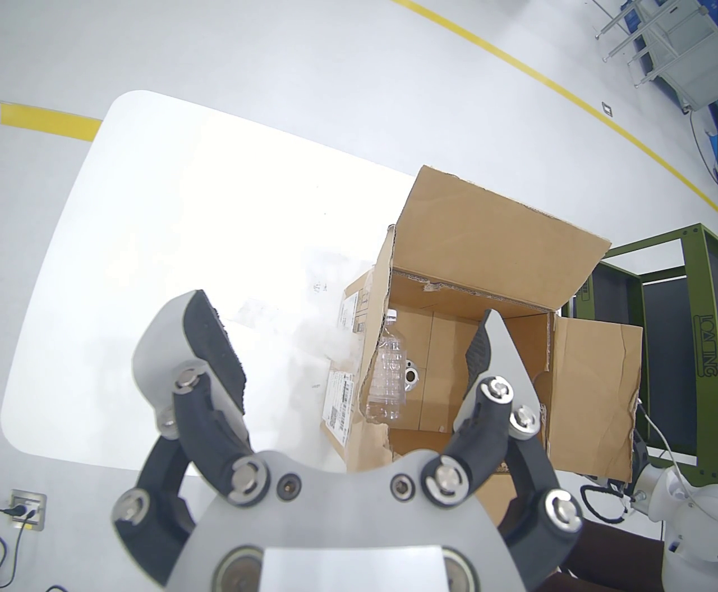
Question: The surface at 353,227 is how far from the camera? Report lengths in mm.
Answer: The depth is 509 millimetres.

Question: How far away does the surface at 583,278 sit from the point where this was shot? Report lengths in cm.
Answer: The depth is 37.1 centimetres.

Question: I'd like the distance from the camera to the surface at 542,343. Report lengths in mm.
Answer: Its depth is about 408 millimetres.

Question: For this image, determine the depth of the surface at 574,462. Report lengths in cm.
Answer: Roughly 36.0 centimetres.

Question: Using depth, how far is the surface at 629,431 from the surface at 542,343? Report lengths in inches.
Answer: The distance is about 6.5 inches.

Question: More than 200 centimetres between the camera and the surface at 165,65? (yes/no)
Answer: No

